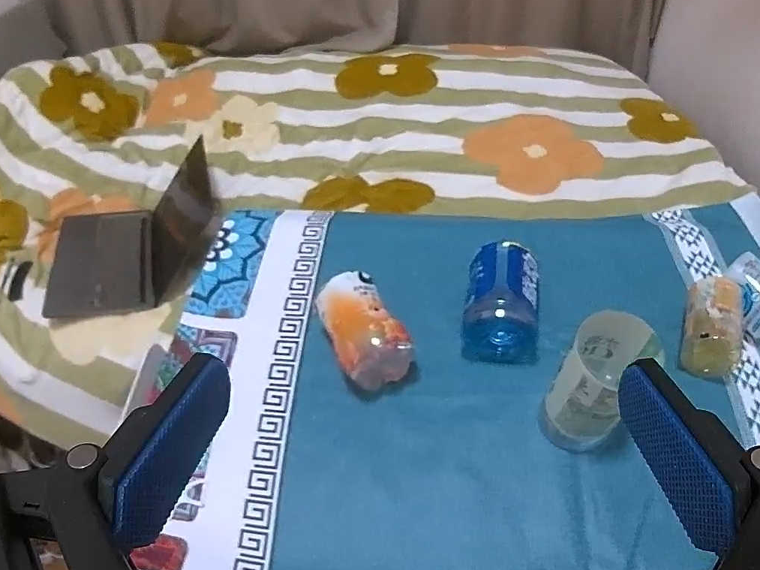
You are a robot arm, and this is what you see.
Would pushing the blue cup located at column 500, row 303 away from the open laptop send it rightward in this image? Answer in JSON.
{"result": "yes"}

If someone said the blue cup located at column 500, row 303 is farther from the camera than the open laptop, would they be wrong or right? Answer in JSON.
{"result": "wrong"}

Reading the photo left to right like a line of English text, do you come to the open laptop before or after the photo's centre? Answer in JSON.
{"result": "before"}

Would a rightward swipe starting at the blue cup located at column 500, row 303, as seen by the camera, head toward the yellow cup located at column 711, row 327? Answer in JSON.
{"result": "yes"}

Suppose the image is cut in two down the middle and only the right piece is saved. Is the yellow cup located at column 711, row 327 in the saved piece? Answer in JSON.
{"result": "yes"}

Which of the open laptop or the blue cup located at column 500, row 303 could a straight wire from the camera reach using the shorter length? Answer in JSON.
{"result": "the blue cup"}

